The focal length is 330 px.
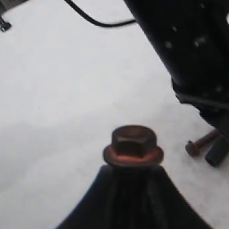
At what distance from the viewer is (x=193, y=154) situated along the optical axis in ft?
1.282

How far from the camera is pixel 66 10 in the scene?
25.12 inches

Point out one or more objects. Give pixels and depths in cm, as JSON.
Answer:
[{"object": "bolt", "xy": [133, 146], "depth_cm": 10.8}]

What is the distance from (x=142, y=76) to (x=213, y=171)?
180 millimetres

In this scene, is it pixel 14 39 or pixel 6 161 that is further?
pixel 14 39

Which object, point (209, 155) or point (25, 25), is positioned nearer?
point (209, 155)

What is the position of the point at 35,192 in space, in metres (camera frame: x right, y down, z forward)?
(-0.102, 0.100, 0.437)

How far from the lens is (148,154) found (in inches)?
4.33

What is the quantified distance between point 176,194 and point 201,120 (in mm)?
337

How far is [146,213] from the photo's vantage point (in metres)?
0.110

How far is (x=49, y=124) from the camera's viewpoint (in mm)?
493

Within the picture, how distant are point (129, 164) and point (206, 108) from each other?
182 millimetres

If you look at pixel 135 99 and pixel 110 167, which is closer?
pixel 110 167

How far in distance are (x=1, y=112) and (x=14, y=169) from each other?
0.111m

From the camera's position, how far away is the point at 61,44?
58.6 centimetres

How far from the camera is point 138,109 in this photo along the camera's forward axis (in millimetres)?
458

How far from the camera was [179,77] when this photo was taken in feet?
0.873

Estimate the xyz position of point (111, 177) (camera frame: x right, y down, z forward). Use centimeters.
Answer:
(-0.1, 2.0, 10.4)
